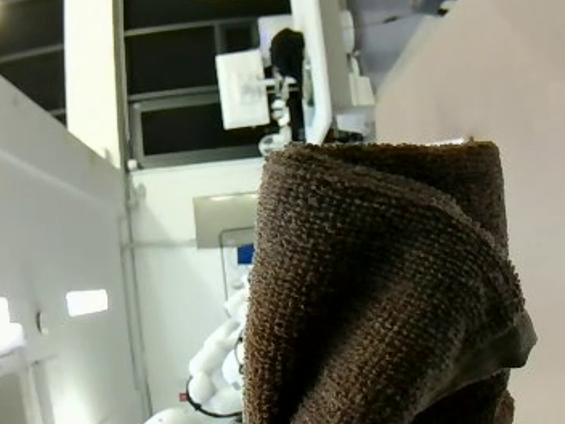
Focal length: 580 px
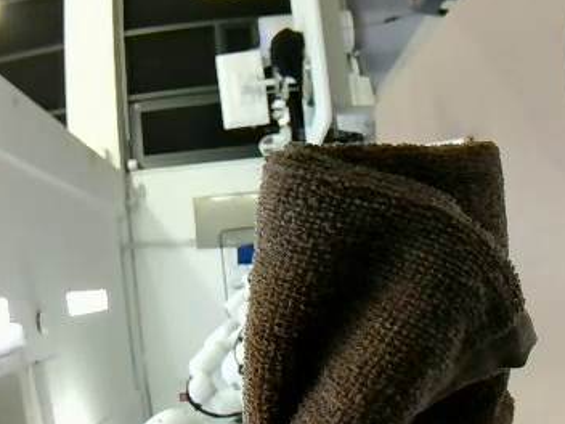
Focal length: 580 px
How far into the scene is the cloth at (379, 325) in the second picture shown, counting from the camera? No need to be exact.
Around 0.1 m.
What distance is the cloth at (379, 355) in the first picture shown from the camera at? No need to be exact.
Around 0.1 m.
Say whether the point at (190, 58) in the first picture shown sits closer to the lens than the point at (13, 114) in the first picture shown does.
No.
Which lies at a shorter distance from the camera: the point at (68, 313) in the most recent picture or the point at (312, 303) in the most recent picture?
The point at (312, 303) in the most recent picture.
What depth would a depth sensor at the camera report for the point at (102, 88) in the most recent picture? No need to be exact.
Around 5.4 m.
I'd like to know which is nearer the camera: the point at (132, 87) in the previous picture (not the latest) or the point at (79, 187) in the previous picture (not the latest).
The point at (79, 187) in the previous picture (not the latest).
